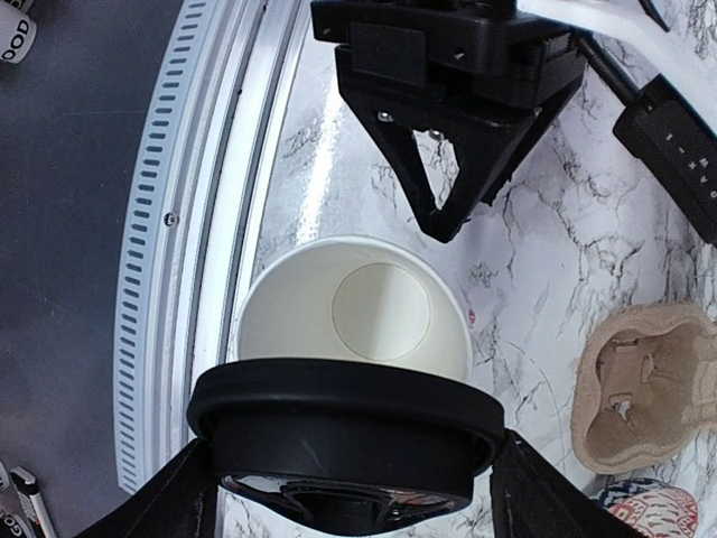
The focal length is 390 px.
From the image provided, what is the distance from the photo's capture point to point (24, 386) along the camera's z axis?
330 mm

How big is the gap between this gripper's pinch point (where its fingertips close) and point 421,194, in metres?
0.105

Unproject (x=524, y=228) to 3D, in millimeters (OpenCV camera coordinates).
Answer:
(108, -24, 220)

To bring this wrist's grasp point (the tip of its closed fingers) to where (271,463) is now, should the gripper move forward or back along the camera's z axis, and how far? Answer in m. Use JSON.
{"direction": "back", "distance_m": 0.026}

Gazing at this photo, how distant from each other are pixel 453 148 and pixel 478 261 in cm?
7.2

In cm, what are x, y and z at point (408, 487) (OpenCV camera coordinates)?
(1.1, 4.3, 6.6)

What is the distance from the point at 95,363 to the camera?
0.975 ft

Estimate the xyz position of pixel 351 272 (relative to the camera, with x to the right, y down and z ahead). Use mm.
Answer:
(1, 3, 211)

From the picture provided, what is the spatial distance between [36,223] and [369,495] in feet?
1.348

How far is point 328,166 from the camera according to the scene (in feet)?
0.795

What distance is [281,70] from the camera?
24.7cm

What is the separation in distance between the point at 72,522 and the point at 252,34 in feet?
1.941

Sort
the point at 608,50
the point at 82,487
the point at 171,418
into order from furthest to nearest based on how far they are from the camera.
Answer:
1. the point at 82,487
2. the point at 171,418
3. the point at 608,50

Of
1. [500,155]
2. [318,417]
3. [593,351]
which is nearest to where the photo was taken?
[318,417]

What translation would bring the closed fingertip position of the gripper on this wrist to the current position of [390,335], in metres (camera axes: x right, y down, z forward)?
(0.022, -0.013, 0.121)

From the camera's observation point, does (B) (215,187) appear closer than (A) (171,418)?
Yes

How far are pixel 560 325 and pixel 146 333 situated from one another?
0.306 metres

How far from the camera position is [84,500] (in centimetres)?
32.2

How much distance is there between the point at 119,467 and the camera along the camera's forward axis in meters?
0.301

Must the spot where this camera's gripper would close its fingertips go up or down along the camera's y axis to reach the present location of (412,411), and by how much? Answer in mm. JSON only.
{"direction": "up", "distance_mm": 25}

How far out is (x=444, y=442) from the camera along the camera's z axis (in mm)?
74

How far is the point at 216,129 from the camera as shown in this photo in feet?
0.853

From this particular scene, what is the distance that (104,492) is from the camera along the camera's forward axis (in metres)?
0.311

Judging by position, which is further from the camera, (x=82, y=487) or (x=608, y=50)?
(x=82, y=487)

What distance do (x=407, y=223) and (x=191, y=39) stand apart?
232 millimetres

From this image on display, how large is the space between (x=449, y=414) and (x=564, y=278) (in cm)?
18.6

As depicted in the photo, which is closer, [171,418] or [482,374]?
[482,374]
